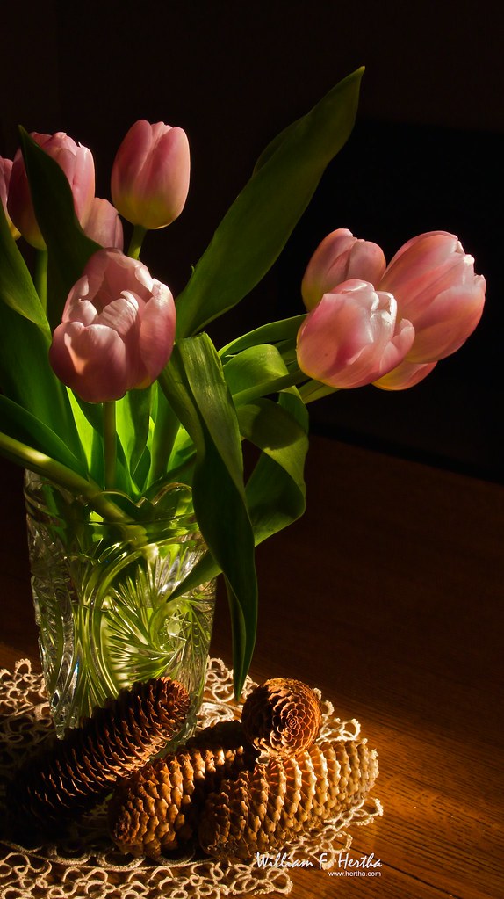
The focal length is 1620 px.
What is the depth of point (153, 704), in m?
1.05
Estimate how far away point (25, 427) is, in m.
1.03
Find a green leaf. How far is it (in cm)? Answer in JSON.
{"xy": [218, 482], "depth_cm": 95.2}
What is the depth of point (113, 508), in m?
1.03
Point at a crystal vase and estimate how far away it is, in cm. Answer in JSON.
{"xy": [114, 596], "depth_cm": 108.1}
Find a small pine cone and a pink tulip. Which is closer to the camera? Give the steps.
Small pine cone: at (97, 755), depth: about 104.6 cm
Pink tulip: at (112, 328), depth: about 89.2 cm
Compare the depths: 89.2 < 104.6
Closer to the camera: pink tulip
